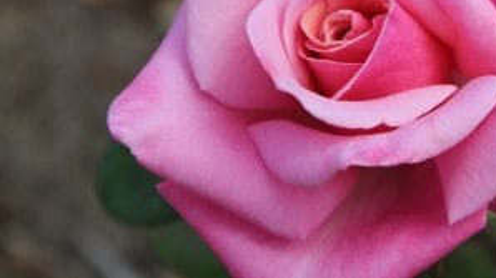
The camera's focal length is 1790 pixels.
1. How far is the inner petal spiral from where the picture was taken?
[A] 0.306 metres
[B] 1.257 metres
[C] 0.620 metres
[A] 0.306 metres
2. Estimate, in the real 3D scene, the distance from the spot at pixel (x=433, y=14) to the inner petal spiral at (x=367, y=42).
0.013 metres.
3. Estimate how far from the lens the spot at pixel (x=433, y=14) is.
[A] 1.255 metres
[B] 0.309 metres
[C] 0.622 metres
[B] 0.309 metres
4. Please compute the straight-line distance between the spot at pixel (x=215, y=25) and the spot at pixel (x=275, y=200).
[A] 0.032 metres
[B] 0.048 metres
[A] 0.032 metres
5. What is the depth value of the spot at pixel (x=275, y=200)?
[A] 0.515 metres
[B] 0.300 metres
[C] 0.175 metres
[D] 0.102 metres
[B] 0.300 metres
